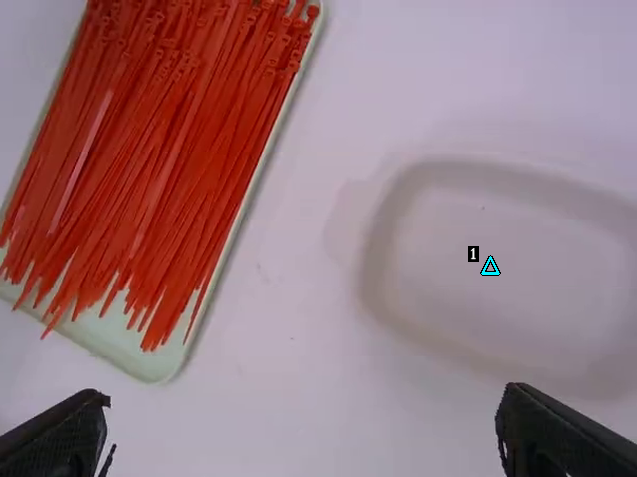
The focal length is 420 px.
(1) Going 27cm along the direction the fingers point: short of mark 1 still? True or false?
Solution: false
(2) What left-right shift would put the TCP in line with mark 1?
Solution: right by 13cm
